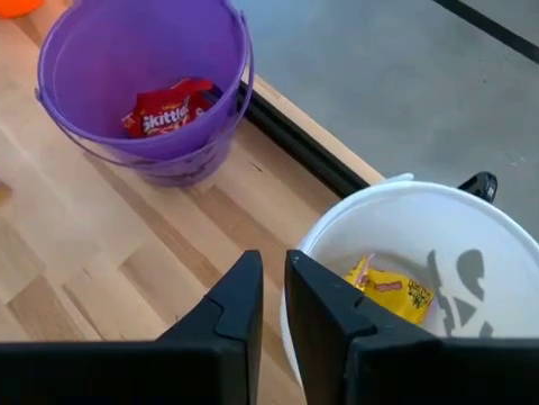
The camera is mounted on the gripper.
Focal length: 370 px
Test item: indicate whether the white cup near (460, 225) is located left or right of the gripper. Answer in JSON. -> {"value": "right"}
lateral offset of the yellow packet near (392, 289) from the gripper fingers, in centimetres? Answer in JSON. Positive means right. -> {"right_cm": 10.5}
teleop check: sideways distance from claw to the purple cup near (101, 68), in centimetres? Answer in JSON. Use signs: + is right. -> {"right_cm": -13.2}
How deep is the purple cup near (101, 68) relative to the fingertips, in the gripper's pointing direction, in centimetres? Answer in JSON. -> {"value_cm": 23.3}
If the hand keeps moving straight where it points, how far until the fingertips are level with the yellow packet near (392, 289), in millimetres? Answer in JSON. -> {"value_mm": 145}
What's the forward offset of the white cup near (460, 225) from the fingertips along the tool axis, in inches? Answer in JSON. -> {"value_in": 4.3}
